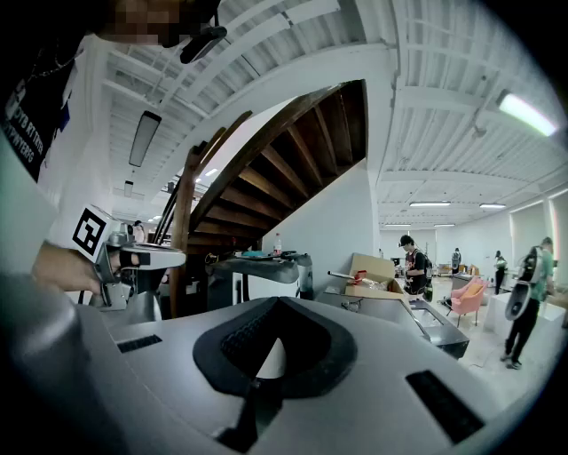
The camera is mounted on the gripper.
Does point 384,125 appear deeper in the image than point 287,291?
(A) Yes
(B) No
A
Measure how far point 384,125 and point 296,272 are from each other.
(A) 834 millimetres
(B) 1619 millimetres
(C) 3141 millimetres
B
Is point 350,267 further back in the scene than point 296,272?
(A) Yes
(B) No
A
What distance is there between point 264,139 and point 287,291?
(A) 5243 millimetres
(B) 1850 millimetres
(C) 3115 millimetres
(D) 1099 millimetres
D
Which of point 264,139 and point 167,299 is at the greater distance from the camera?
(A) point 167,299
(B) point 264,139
A
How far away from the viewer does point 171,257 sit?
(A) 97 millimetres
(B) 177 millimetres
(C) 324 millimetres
B
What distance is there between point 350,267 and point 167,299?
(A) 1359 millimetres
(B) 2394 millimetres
B
